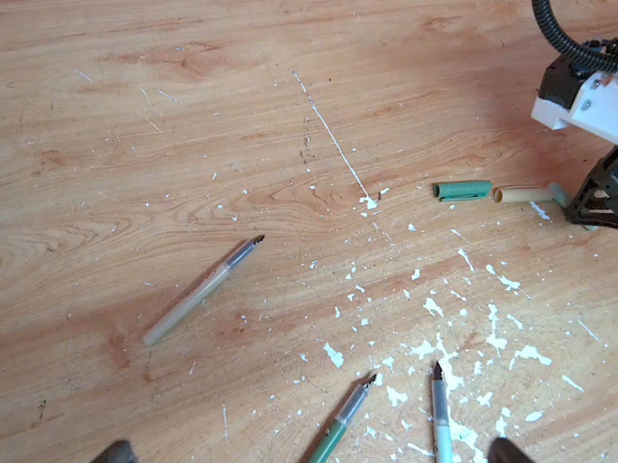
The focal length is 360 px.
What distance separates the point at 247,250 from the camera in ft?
0.994

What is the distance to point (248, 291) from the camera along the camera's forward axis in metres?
0.295

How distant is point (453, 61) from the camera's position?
1.464 ft

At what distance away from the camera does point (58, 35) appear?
0.393 metres

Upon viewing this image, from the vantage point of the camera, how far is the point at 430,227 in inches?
13.50

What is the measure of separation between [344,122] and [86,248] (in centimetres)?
26.8

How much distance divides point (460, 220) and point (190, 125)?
27.9 centimetres

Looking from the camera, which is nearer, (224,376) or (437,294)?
(224,376)

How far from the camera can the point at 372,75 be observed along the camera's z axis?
421 millimetres

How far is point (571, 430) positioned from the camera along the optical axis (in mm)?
277

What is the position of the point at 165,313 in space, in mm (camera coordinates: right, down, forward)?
(-114, 62, 280)

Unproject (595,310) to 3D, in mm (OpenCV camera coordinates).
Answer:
(261, 68, 325)

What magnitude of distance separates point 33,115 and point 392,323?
1.246ft

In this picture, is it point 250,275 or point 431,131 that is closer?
point 250,275

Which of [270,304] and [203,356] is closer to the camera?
[203,356]

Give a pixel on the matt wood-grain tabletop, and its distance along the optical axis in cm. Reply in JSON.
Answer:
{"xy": [9, 168], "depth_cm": 31.9}

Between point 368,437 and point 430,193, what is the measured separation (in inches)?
8.60

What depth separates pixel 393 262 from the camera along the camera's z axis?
32.2cm
